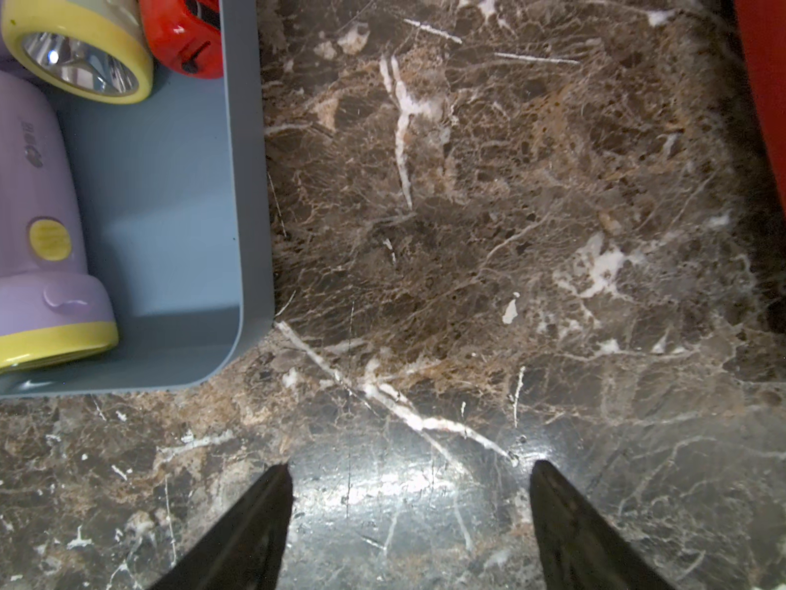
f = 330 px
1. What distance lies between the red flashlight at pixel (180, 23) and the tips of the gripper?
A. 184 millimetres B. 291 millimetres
A
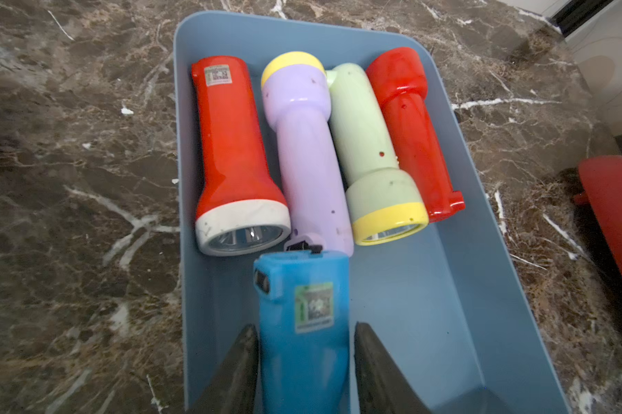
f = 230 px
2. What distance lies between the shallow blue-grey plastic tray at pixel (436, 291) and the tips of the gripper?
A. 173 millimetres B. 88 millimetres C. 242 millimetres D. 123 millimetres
D
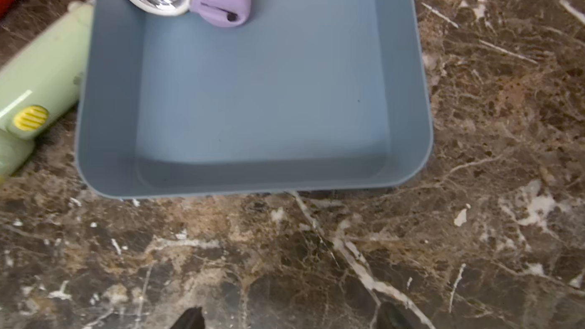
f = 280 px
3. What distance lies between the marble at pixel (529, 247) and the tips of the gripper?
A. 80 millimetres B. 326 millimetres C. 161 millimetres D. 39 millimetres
C
